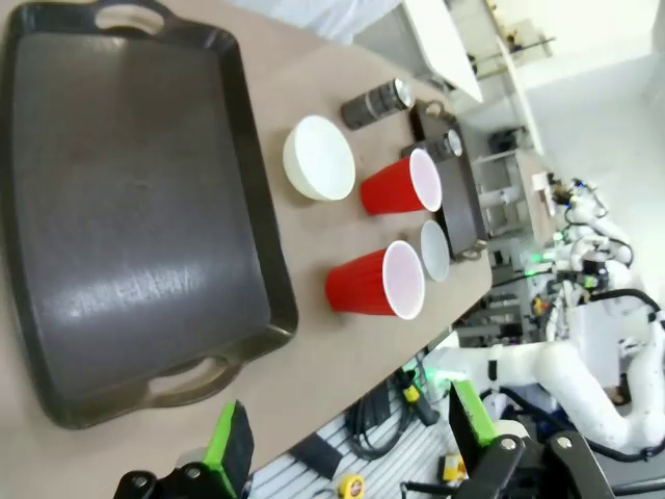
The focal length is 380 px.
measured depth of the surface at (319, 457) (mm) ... 635
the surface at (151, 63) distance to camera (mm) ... 350
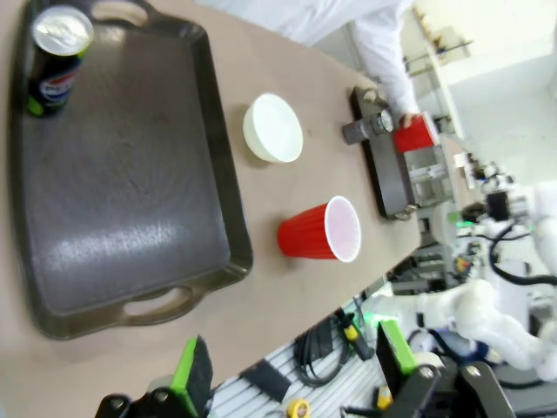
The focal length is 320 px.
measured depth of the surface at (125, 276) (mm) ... 322
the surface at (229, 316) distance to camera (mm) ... 432
